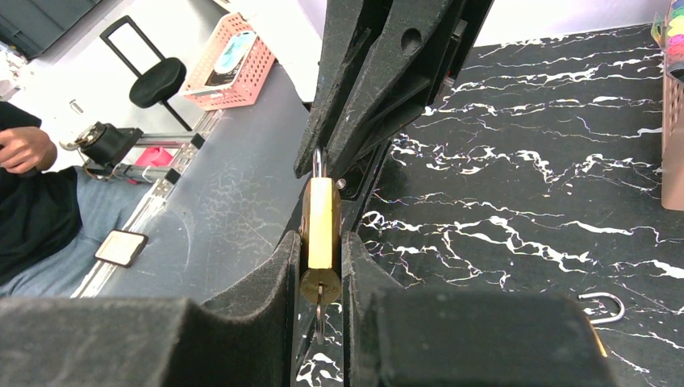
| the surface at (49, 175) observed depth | 37 inches. |
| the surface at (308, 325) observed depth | 18 inches. |
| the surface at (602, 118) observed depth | 17 inches. |
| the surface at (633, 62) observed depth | 19 inches. |
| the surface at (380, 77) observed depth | 6 inches. |
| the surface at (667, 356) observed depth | 12 inches. |
